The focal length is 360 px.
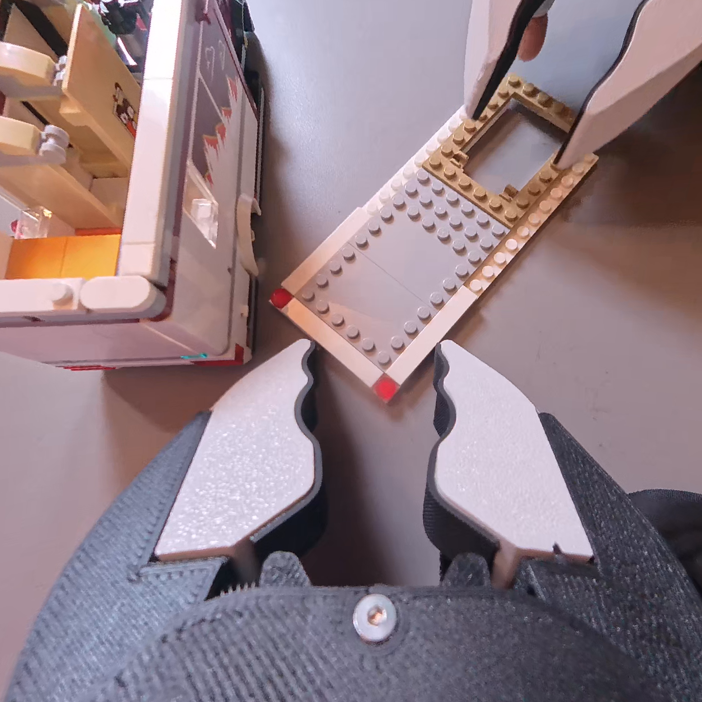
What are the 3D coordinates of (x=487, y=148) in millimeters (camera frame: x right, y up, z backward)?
(64, 92, -168)

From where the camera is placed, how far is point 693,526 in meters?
0.104

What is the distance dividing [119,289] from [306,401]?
5.0 centimetres

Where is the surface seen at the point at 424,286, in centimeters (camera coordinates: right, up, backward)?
(3.1, 2.6, -14.9)

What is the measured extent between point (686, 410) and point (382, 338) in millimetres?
120

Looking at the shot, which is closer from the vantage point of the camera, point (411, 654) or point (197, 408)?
point (411, 654)

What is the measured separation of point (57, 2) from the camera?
0.132m

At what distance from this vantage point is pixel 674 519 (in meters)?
0.106

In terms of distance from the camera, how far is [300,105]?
0.185 m

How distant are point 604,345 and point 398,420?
8.8cm

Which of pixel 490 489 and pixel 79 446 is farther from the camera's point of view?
pixel 79 446

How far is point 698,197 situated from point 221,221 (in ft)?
0.651

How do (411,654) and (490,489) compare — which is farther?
(490,489)

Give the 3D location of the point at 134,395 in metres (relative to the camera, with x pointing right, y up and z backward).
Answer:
(-0.086, -0.019, -0.152)

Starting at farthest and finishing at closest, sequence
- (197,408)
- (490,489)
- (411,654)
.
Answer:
(197,408), (490,489), (411,654)

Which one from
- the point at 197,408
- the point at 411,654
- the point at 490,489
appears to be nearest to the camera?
the point at 411,654

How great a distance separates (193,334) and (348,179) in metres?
0.107

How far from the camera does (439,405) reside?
10.1cm

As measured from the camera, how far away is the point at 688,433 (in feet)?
0.414

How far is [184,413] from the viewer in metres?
0.148

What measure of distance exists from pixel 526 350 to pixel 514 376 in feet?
0.040

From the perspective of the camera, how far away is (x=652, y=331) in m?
0.138

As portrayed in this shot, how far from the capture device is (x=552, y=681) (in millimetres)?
40
